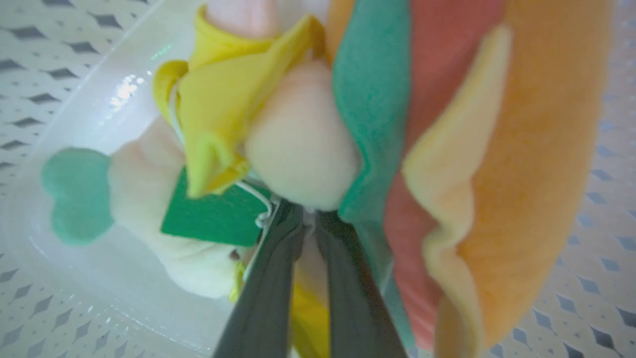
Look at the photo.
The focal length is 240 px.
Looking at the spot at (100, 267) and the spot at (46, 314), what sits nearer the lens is the spot at (46, 314).
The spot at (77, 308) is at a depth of 5.3 in.
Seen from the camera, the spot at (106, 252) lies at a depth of 5.8 in.
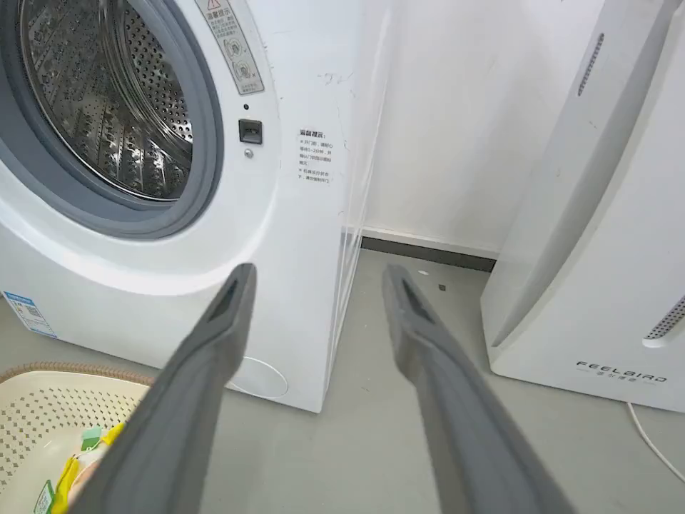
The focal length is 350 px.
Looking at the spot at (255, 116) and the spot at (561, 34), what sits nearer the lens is the spot at (255, 116).
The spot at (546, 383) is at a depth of 27.2 in.
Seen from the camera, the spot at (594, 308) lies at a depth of 21.5 in.
